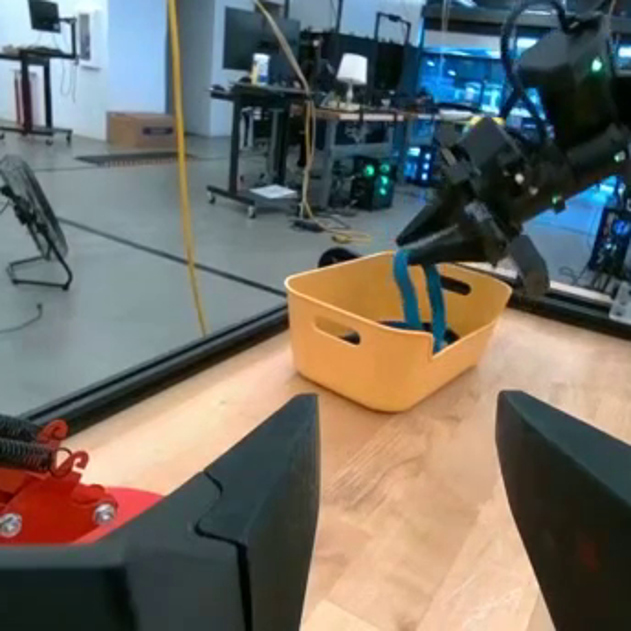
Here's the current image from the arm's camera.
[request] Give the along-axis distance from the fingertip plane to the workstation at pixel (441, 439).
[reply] 28.4 centimeters.
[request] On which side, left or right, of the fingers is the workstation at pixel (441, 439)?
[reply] Right.
